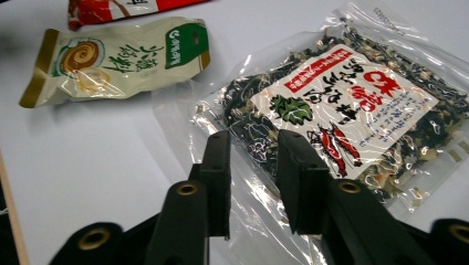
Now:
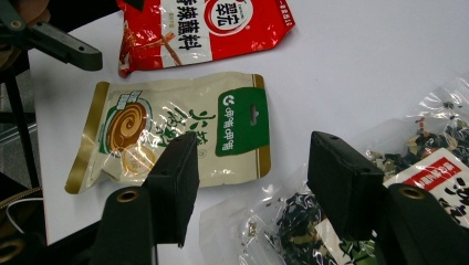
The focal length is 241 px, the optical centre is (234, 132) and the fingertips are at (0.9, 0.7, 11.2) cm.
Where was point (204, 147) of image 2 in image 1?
[155, 68]
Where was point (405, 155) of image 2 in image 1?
[314, 49]
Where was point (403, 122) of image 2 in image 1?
[311, 32]
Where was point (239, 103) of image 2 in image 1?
[183, 34]
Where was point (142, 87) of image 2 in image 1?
[92, 34]
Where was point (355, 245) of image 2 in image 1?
[282, 106]
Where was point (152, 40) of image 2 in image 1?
out of view
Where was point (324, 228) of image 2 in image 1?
[257, 99]
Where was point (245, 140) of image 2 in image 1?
[189, 54]
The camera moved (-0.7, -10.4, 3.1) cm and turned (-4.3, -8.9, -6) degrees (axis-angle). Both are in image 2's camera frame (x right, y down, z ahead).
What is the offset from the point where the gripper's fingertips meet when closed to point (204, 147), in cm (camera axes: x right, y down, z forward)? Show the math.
In image 1: (155, 68)
Lens distortion: small
With the camera's turn undone = (155, 68) rotated by (4.3, 8.9, 6) degrees = (201, 45)
Shift in y = 45 − 147 = -102 px
Pixels from centre = 45 − 132 = -87 px
Depth = (focal length × move down − pixels from centre × move ahead) ÷ shift = (241 × (-10.4) − (-87) × 3.1) ÷ (-102) = (-2506.4 − (-269.7)) ÷ (-102) = -2236.7 ÷ (-102) = 21.9 cm
Right of the camera = (x − centre x) × depth ÷ focal length = (204 − 234) × 21.9 ÷ 241 = -2.7 cm
Down from the camera = (y − centre y) × depth ÷ focal length = (147 − 132) × 21.9 ÷ 241 = 1.4 cm
From the fingertips = (right, down, depth) − fingertips = (-2.7, 1.4, 21.9) − (0.9, 0.7, 11.2) = (-3.6, 0.7, 10.7) cm
Would closing now pinch that exact spot? no
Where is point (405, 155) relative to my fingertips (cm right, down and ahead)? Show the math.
In image 1: (314, 49)
Lens distortion: small
With the camera's turn undone = (314, 49) rotated by (4.3, 8.9, 6) degrees = (372, 33)
Shift in y = 33 − 155 = -122 px
Pixels from centre = 33 − 132 = -99 px
Depth = (focal length × move down − pixels from centre × move ahead) ÷ shift = (241 × (-10.4) − (-99) × 3.1) ÷ (-122) = (-2506.4 − (-306.9)) ÷ (-122) = -2199.5 ÷ (-122) = 18.0 cm
Right of the camera = (x − centre x) × depth ÷ focal length = (405 − 234) × 18.0 ÷ 241 = 12.8 cm
Down from the camera = (y − centre y) × depth ÷ focal length = (155 − 132) × 18.0 ÷ 241 = 1.7 cm
From the fingertips = (right, down, depth) − fingertips = (12.8, 1.7, 18.0) − (0.9, 0.7, 11.2) = (11.9, 1.0, 6.8) cm
Would closing now pinch that exact spot? no
